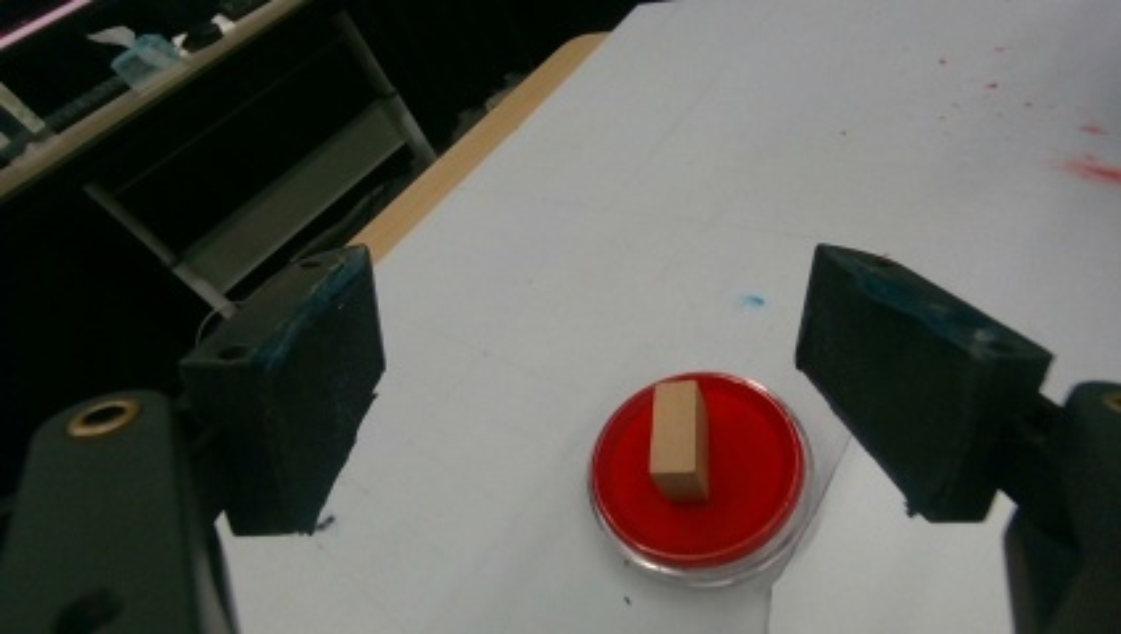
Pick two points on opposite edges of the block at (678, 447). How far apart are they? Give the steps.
True size ≈ 4.0 cm
Edge pixels: (678, 381), (678, 500)
Size in pixels = 500 - 381 = 119 px
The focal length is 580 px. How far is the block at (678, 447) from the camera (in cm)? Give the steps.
Depth = focal length * true size / size in pixels = 580 * 4.0 / 119 = 19.5 cm
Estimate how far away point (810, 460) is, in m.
0.197
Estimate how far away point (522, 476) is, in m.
0.244
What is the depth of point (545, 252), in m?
0.346
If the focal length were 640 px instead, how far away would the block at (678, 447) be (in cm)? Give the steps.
Depth = focal length * true size / size in pixels = 640 * 4.0 / 119 = 21.5 cm
